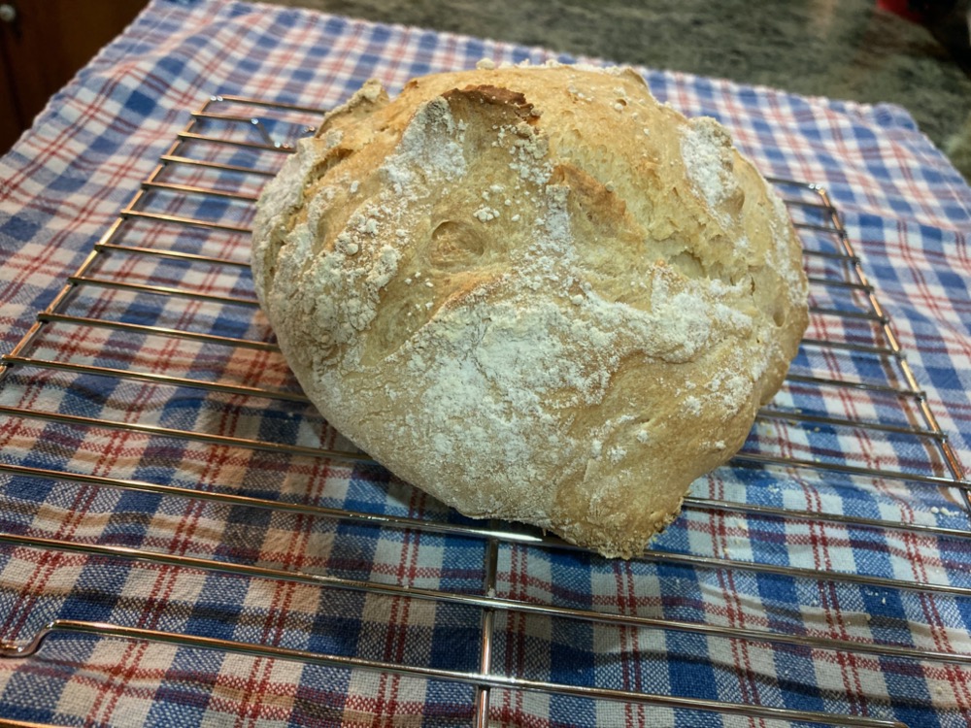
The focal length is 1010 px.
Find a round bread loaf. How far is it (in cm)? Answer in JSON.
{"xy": [532, 293], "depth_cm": 37.1}
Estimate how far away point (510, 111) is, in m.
0.389
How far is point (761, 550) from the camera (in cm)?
43.6
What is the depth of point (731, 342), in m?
0.397
